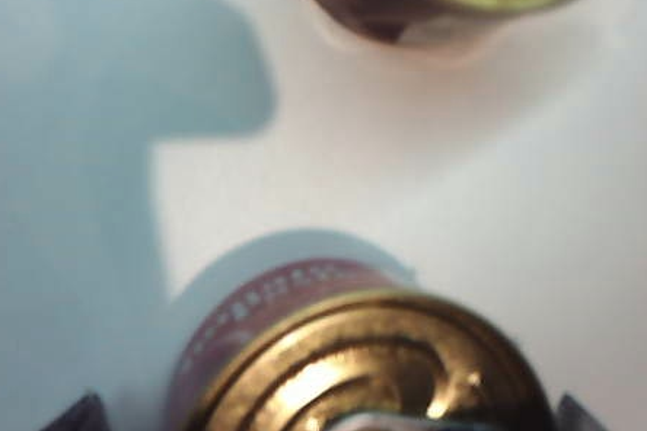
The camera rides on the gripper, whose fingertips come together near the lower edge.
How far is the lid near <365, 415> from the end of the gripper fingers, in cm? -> about 1.0 centimeters
